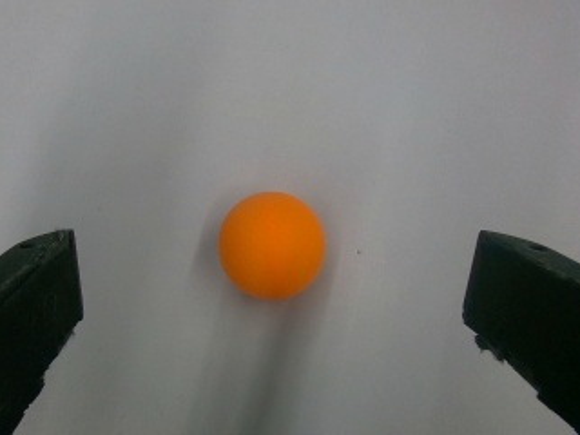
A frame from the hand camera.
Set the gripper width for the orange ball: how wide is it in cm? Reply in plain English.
The orange ball: about 3.8cm.
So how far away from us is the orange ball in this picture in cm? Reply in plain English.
Its depth is about 13.8cm.
